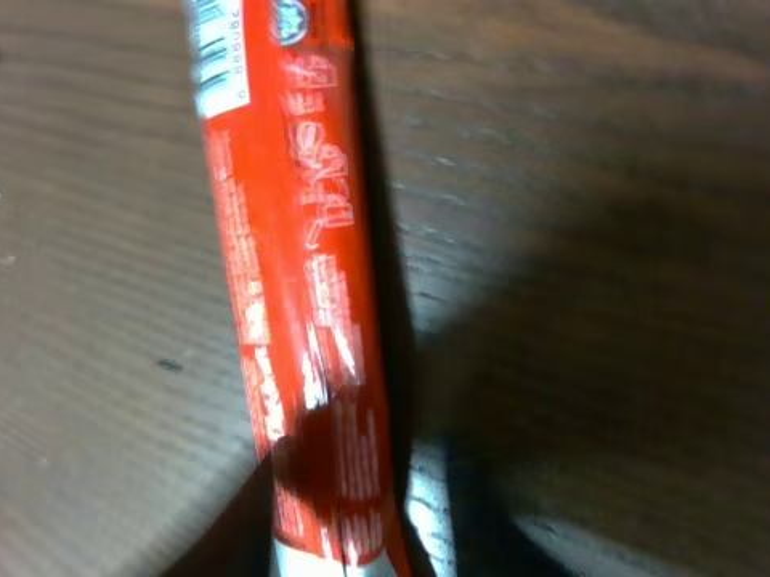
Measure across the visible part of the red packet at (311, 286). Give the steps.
Actual size ≈ 2.6 cm
Endpoints: (231, 295), (370, 280)
Size in pixels = √((370 - 231)² + (295 - 280)²) = 140 px
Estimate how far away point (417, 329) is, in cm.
9.4
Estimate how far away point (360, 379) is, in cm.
8.8
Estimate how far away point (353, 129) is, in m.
0.088
